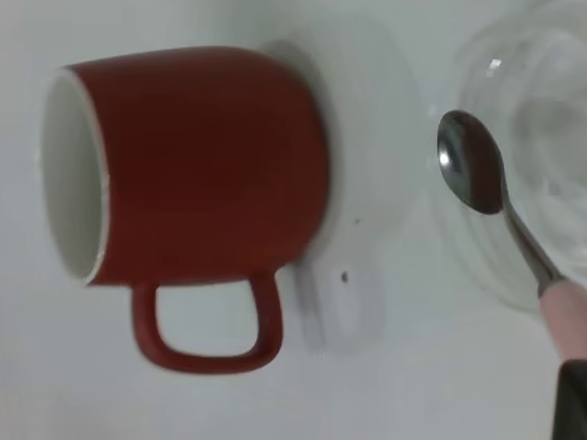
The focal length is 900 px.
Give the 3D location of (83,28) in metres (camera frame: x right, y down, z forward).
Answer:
(-0.130, -0.119, 0.558)

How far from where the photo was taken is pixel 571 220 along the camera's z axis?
0.24 metres

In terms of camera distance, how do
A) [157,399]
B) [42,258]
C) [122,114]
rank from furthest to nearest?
[42,258] > [157,399] > [122,114]

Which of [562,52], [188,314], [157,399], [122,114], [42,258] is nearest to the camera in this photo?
[562,52]

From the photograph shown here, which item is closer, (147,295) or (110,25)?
(147,295)

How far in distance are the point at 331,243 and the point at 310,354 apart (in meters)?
0.05

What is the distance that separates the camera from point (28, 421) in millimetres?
778

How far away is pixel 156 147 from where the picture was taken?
298 mm

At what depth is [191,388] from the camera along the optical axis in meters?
0.47

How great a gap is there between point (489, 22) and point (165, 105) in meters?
0.11

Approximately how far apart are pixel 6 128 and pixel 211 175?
492mm

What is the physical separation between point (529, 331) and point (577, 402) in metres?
0.15

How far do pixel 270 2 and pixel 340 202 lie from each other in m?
0.09

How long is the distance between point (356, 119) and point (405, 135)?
1.10 inches

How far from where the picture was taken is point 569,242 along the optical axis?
0.25 meters

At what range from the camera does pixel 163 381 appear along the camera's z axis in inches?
20.04

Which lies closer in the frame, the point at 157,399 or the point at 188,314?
the point at 188,314

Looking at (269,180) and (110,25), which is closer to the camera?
(269,180)

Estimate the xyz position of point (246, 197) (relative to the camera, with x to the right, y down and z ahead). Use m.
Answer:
(-0.016, -0.008, 0.316)

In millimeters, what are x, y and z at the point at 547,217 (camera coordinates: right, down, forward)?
(71, -1, 252)

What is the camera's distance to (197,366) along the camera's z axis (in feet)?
1.08

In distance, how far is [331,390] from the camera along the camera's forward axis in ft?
1.18

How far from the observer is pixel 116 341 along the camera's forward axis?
56.9 cm
